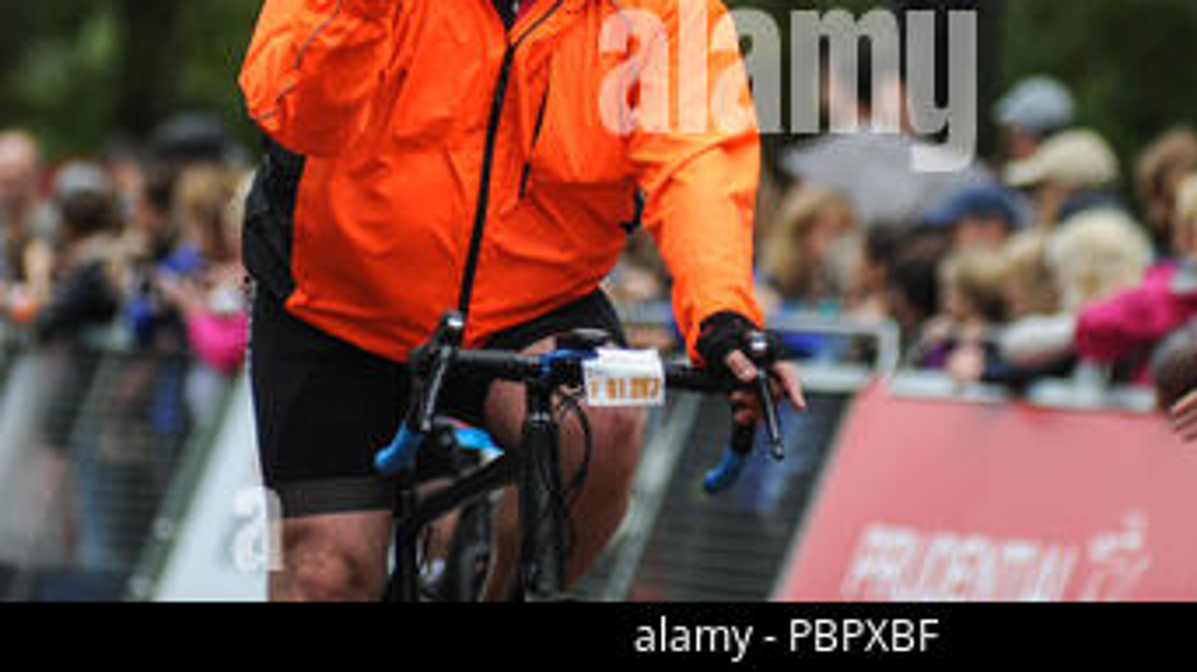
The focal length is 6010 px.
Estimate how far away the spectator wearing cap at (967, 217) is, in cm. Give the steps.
Edge pixels: (923, 220), (1023, 220)
Actual size: about 35.3 cm
Size in pixels = 1023 - 923 = 100 px
Distance from the camera = focal length * actual size / size in pixels = 6010 * 35.3 / 100 = 2121.5 cm
